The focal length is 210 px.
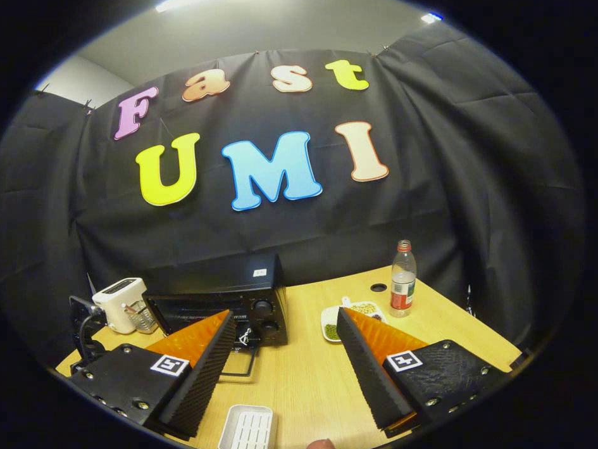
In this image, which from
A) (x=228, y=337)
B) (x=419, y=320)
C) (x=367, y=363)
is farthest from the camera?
(x=419, y=320)

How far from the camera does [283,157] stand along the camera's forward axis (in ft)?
2.255

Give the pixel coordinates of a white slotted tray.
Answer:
(247, 430)

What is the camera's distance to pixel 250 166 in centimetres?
68.1

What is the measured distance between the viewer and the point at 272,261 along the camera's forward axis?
0.512m

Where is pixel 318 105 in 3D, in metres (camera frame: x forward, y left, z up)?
(0.690, -0.090, 0.544)

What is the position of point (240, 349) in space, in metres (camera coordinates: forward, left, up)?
(0.357, 0.124, -0.315)

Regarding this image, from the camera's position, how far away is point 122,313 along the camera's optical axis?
389 millimetres

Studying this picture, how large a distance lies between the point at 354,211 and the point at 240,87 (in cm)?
75.5

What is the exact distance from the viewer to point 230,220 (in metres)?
0.696

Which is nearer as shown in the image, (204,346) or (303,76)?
(204,346)

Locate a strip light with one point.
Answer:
[180, 4]

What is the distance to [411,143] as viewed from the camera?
72.1 centimetres

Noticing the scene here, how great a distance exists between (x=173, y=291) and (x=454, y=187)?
1011 millimetres

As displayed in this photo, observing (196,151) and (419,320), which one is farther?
(196,151)

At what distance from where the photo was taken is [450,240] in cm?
72.4

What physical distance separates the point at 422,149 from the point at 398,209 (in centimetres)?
34.6

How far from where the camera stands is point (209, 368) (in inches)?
2.79

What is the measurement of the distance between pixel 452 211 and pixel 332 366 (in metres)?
0.786
